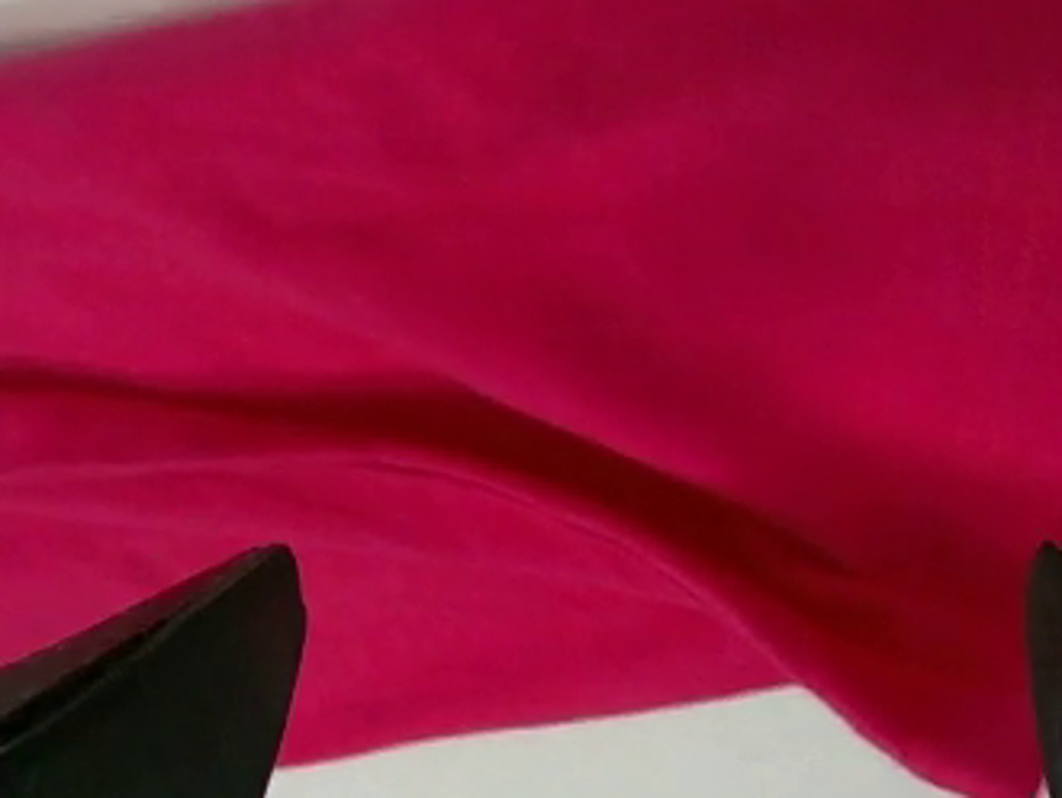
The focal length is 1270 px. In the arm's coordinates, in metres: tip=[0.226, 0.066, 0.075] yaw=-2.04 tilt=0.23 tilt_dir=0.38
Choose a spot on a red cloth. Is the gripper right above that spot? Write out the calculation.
Red cloth: pixel (664, 310)
Where the gripper would land: (747, 265)
Error right in the picture: about -0.013 m
Error up in the picture: about -0.011 m
Picture right, in the arm's axes = (cos(yaw), sin(yaw)) = (cos(-2.04), sin(-2.04)) = (-0.452, -0.892)
Picture up, in the arm's axes = (-sin(yaw), cos(yaw)) = (0.892, -0.452)
Move = error right * picture right + error up * picture up = -0.013 * (-0.452, -0.892) + (-0.011) * (0.892, -0.452) = (-0.004, 0.017) m
New position = tip + move = (0.226, 0.066) + (-0.004, 0.017) = (0.222, 0.083) m
Distance to move = sqrt((-0.004)^2 + 0.017^2) = 0.017 m
Lined up (within 0.02 m)? 0.017 < 0.02, so yes
